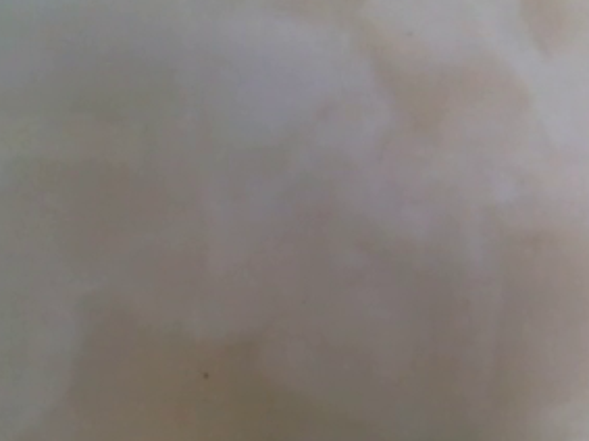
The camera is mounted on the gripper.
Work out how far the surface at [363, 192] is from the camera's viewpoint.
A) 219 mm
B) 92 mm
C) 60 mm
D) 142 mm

B) 92 mm

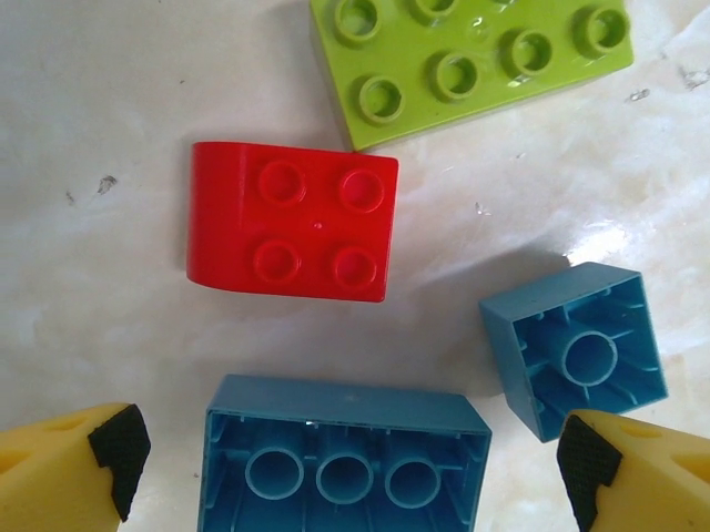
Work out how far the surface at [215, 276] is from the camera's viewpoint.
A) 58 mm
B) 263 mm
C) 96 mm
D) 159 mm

C) 96 mm

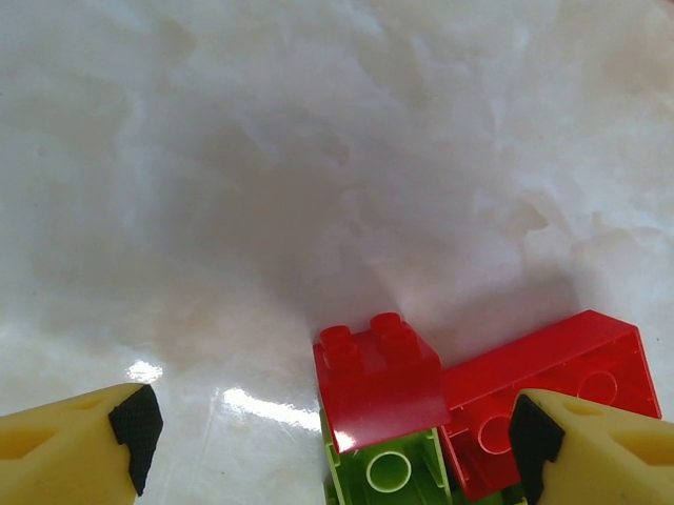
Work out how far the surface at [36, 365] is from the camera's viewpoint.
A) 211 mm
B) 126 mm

B) 126 mm

